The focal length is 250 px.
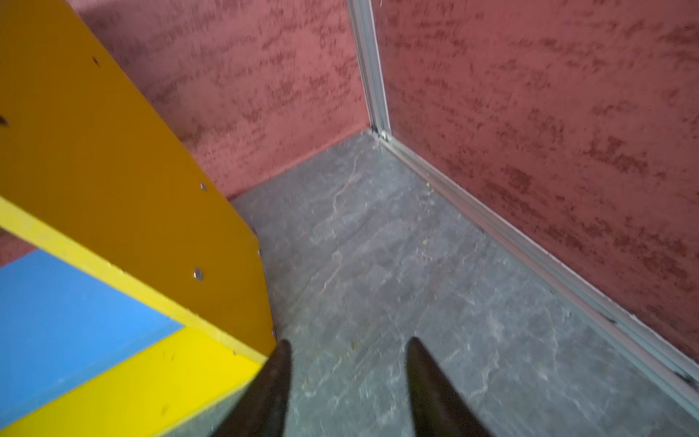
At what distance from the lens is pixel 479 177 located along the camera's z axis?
1.217 ft

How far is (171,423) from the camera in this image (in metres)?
0.26

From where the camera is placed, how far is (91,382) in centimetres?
31.2

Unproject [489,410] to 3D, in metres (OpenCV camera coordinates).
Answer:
(0.122, 0.156, 0.205)

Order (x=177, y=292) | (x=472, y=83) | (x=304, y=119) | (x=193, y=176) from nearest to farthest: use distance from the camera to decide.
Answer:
1. (x=177, y=292)
2. (x=193, y=176)
3. (x=472, y=83)
4. (x=304, y=119)

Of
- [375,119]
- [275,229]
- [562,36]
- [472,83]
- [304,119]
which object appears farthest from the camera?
[375,119]

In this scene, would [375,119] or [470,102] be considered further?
[375,119]

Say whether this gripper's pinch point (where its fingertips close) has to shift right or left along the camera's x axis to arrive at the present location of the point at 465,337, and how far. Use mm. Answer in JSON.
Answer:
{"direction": "right", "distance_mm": 122}

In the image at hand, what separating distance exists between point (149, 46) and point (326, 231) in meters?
0.36

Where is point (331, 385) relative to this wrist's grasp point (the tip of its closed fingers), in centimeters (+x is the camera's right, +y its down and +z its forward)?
(-1.2, 11.5, 15.5)

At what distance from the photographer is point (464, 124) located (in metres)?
0.35

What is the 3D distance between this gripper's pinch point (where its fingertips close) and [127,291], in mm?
141

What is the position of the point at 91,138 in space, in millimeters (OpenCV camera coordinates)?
(-168, -45, 163)

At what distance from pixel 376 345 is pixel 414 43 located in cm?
39.1

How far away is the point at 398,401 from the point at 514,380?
4.06 inches

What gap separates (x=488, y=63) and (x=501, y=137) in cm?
8.1

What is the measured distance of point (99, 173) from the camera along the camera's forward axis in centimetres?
15.6

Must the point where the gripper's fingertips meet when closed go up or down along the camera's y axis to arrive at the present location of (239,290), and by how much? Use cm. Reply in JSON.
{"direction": "down", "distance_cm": 2.8}

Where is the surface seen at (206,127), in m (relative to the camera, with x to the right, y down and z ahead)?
(-0.251, -0.144, 0.447)

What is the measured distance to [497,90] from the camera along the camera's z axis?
0.28m

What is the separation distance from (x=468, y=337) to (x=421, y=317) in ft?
0.15

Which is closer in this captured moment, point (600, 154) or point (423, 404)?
point (423, 404)

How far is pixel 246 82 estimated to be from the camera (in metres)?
0.43

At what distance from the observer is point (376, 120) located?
0.55m

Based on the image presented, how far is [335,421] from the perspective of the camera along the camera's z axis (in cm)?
23.0

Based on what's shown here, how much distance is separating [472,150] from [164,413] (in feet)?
1.60
